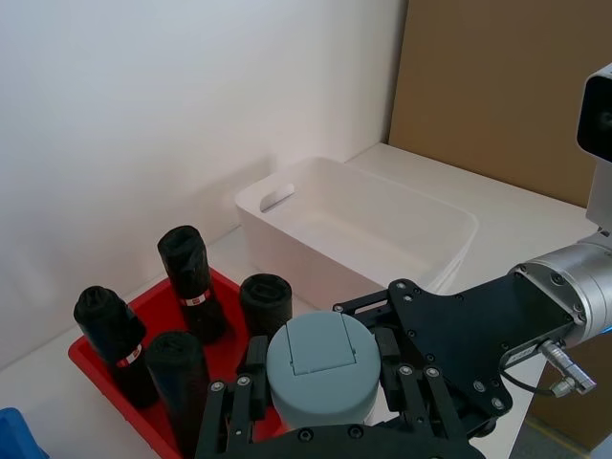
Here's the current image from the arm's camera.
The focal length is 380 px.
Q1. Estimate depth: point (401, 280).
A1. about 9.3 inches

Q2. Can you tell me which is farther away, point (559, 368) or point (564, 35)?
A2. point (564, 35)

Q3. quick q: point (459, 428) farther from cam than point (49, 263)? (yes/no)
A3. no

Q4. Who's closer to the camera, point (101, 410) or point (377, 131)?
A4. point (101, 410)

